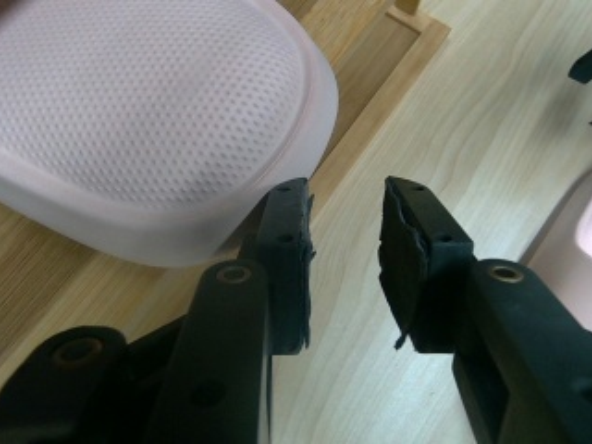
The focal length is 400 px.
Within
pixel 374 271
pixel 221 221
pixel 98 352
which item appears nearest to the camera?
pixel 98 352

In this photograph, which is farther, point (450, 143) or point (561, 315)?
point (450, 143)

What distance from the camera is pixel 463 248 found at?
0.262 ft

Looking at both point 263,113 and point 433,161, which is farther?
point 433,161

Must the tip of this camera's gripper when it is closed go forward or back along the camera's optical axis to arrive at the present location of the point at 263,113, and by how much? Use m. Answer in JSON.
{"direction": "forward", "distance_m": 0.028}

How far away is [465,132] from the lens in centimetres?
34.1

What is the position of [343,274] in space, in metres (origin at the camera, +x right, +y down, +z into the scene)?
(0.037, 0.041, 0.309)

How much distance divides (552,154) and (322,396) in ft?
0.915

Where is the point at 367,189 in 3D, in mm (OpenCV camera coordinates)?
(59, -27, 327)

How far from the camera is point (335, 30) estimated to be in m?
0.140

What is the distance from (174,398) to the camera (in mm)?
52

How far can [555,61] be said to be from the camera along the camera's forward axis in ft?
1.178

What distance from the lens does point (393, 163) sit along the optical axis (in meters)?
0.333

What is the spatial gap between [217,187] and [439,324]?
0.083m

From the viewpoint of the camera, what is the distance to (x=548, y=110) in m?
0.346

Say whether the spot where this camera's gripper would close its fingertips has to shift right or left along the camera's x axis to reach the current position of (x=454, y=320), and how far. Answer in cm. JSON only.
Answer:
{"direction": "right", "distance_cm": 1.8}

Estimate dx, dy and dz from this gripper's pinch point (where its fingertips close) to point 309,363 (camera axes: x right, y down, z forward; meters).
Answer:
(-0.006, 0.101, 0.182)

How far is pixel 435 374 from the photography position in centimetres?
29.0

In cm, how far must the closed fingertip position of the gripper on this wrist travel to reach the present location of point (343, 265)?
20.4

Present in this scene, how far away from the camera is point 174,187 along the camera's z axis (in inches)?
5.47

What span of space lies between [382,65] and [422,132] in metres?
0.071

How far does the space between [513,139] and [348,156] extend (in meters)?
0.147

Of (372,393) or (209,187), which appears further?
(372,393)

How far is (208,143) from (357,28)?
66 millimetres

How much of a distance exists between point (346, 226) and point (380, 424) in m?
0.147

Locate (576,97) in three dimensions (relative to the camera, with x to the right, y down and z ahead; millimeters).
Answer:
(256, -114, 349)

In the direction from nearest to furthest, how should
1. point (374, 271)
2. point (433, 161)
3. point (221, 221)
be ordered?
1. point (221, 221)
2. point (374, 271)
3. point (433, 161)
